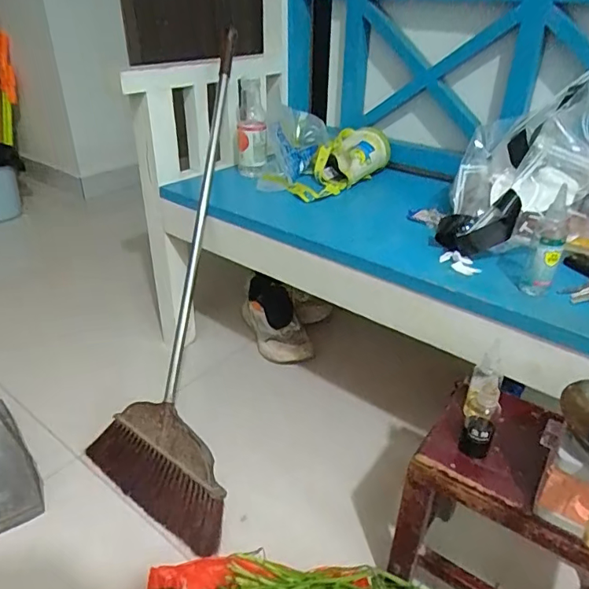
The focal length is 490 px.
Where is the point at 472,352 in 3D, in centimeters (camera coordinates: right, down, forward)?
(24.9, 8.2, 69.3)

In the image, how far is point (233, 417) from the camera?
1106mm

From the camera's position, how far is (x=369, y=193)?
102.5 centimetres

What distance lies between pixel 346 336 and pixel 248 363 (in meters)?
0.25

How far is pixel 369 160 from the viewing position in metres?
1.02

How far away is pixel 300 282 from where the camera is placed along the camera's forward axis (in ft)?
2.74

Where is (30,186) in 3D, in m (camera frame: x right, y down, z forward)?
(-1.094, -0.446, 2.043)

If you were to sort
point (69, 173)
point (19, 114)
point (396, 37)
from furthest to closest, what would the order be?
point (69, 173)
point (19, 114)
point (396, 37)

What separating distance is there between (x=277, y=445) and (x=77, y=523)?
408 millimetres

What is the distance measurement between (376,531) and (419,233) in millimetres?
506

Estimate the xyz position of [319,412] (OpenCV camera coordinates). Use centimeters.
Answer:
(5.5, 25.9, 108.3)

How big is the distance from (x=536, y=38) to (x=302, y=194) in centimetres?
48.1

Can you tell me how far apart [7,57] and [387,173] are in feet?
3.89

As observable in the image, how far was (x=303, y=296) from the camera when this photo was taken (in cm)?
128.0

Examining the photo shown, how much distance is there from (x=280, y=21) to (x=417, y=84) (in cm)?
40.8

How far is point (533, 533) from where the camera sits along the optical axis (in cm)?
52.9

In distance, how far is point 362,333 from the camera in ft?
3.48

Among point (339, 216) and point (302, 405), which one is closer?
point (339, 216)

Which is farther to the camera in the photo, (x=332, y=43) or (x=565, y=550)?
(x=332, y=43)

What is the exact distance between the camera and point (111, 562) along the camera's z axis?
768mm

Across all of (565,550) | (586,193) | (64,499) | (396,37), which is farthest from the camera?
(396,37)

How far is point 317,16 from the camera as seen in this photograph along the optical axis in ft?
3.77

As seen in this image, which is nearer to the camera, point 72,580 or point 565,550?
point 565,550
